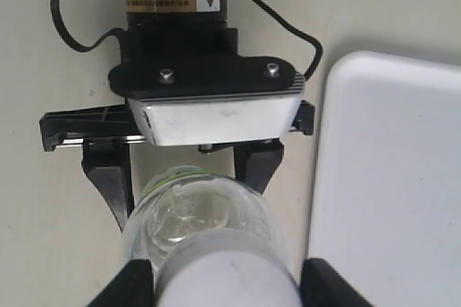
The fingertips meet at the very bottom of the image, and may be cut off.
[request] Sideways, where's the white bottle cap at pixel (221, 296) compared to the fingertips (millimeters)?
[reply] Left 2 mm.
